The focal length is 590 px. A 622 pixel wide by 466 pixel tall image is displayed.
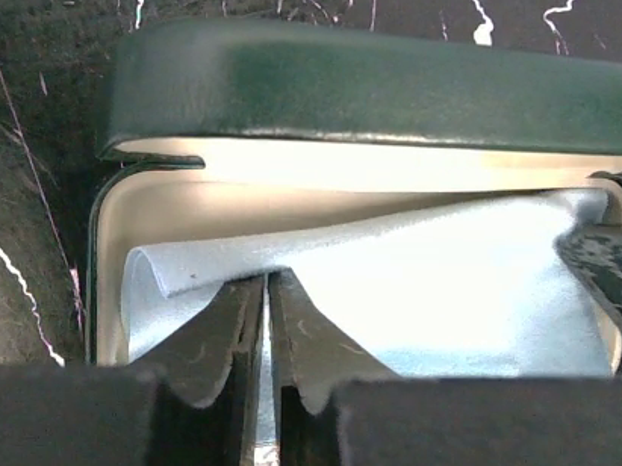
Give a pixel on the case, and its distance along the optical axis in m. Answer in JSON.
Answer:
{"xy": [421, 88], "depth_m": 0.077}

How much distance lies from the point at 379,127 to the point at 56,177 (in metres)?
0.090

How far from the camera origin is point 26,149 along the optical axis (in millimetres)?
130

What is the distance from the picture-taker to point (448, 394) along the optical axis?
0.037 m

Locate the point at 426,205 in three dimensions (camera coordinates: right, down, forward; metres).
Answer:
(0.032, -0.008, 0.166)

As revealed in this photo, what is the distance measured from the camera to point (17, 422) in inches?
1.24

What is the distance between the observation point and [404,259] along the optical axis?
16.4 centimetres

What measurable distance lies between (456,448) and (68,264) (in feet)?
0.395

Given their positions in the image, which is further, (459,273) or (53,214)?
(459,273)

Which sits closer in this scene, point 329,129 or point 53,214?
point 329,129

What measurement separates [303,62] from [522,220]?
0.408 ft

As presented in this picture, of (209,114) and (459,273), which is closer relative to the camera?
(209,114)

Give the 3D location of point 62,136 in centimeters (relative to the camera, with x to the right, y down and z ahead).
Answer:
(-5.8, -2.2, 13.3)

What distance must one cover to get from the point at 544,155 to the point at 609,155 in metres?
0.010

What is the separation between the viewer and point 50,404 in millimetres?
34

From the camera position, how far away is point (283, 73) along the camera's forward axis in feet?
0.228

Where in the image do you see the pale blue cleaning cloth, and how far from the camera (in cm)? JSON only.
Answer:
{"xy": [451, 286], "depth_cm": 17.4}

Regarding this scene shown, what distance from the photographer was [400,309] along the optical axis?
0.169 meters

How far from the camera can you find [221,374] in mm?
82
